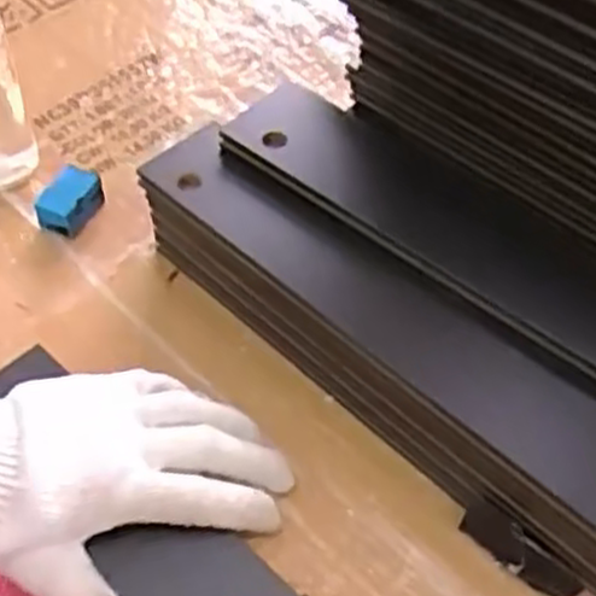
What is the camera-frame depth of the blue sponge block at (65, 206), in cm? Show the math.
Edges: (95, 171), (44, 230)
Physical size across the view ≈ 4.9 cm
Size in the image = √((95 − 44)² + (230 − 171)²) = 78 px
Focal length ≈ 920 px
Distance from the camera = focal length × physical size ÷ size in the image = 920 × 4.9 ÷ 78 = 57.8 cm
